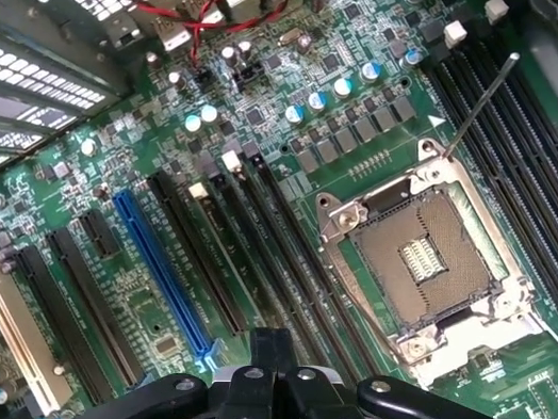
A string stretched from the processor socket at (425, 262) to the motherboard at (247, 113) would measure 11.5 cm.
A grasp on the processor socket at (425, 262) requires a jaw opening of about 7.9 cm.
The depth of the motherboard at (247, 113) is 21.2 cm.
